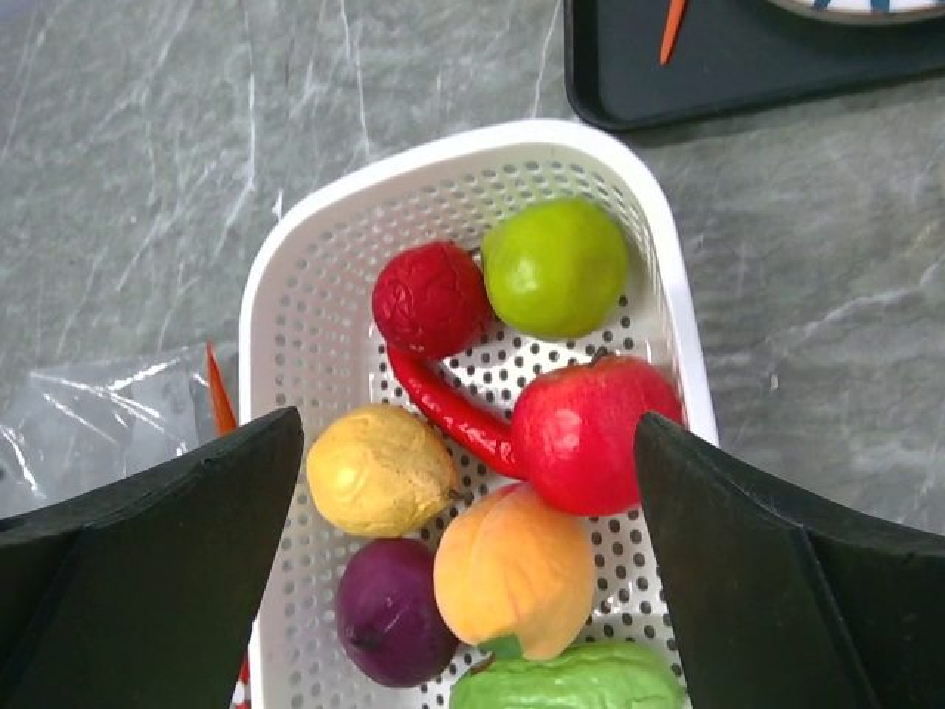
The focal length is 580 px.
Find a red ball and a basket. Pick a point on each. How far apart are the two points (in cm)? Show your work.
Red ball: pixel (431, 309), depth ≈ 30.2 cm
Basket: pixel (310, 340), depth ≈ 35.7 cm
Gap across the image ≈ 8.1 cm
Depth gap = 35.7 - 30.2 = 5.5 cm
Straight-line distance = √(gap across the image² + depth gap²) = √(8.1² + 5.5²) = 9.8 cm
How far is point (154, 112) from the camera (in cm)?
53.0
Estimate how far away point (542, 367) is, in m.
0.337
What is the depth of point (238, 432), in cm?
12.4
